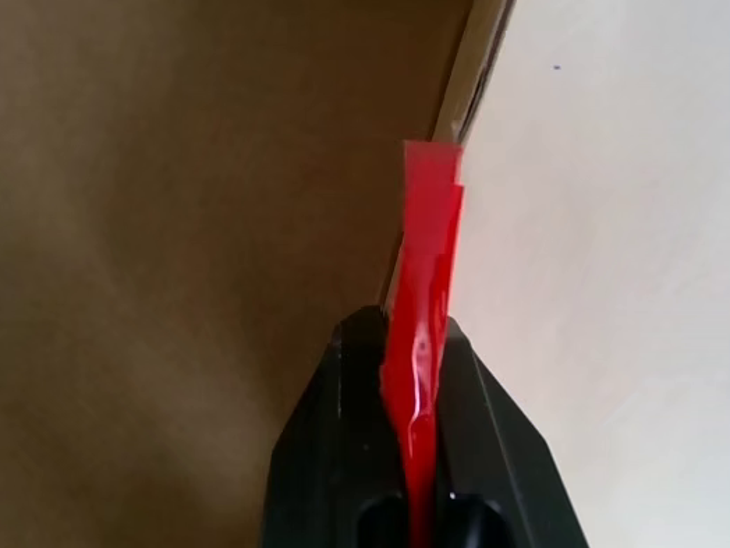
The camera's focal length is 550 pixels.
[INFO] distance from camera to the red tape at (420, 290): 6.5 centimeters.
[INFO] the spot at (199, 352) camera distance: 12.0 centimeters.
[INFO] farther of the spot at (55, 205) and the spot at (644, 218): The spot at (644, 218).
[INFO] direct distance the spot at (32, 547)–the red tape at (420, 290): 10.8 centimeters.
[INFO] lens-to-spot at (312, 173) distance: 12.1 centimeters.
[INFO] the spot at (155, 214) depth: 12.0 centimeters.
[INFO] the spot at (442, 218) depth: 6.7 centimeters.
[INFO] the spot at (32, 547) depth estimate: 11.5 centimeters.
